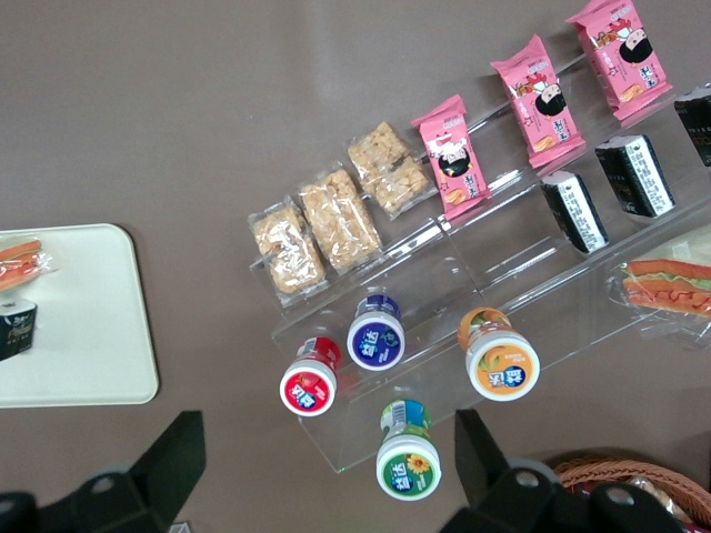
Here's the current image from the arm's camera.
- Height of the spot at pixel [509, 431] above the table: 0 millimetres.
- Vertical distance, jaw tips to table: 411 millimetres.
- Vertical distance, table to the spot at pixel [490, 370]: 232 millimetres.
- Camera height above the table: 549 millimetres.
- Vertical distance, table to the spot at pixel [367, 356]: 169 millimetres.
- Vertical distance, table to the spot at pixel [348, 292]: 18 millimetres.
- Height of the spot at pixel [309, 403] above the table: 169 millimetres.
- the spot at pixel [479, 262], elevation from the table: 0 millimetres.
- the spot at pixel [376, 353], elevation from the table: 169 millimetres.
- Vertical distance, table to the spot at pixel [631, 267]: 161 millimetres.
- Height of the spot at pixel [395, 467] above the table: 231 millimetres.
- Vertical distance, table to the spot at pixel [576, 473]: 56 millimetres.
